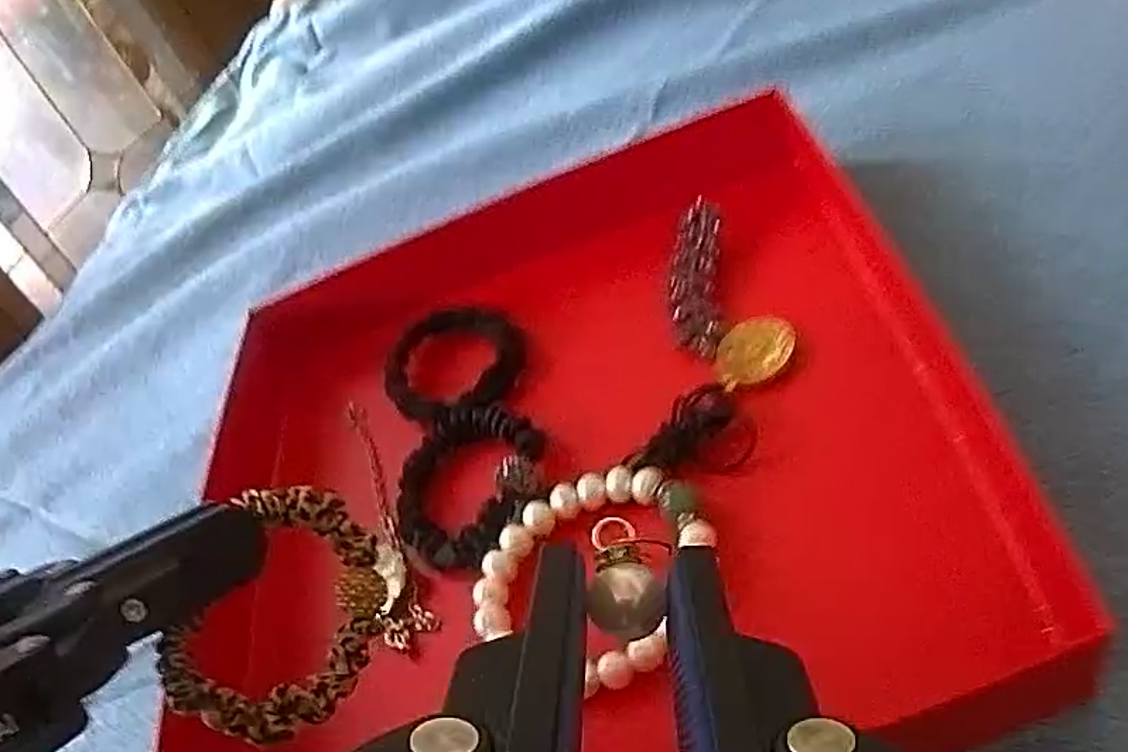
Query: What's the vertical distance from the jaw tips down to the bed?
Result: Approximately 8.2 cm.
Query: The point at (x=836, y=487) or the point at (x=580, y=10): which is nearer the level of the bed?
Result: The point at (x=836, y=487).
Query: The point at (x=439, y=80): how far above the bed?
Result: Approximately 2.0 cm.
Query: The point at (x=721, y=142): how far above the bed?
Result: Approximately 1.8 cm.
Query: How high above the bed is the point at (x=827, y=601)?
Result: Approximately 0.0 cm.
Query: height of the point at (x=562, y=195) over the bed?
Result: Approximately 2.2 cm.
